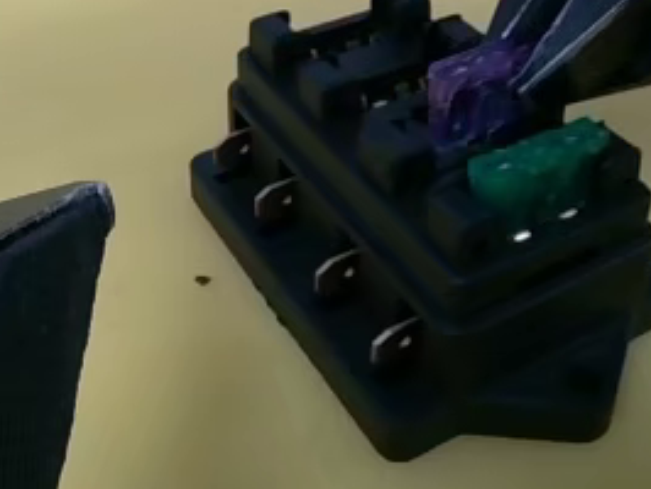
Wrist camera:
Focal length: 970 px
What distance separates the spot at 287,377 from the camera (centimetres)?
14.3 centimetres.
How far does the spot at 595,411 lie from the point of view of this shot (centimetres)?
13.0 centimetres.
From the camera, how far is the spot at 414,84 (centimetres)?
14.6 centimetres.
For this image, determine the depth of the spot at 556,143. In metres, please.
0.122 metres.
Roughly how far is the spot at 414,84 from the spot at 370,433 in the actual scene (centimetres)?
5.2 centimetres.
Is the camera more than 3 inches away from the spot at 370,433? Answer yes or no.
Yes.
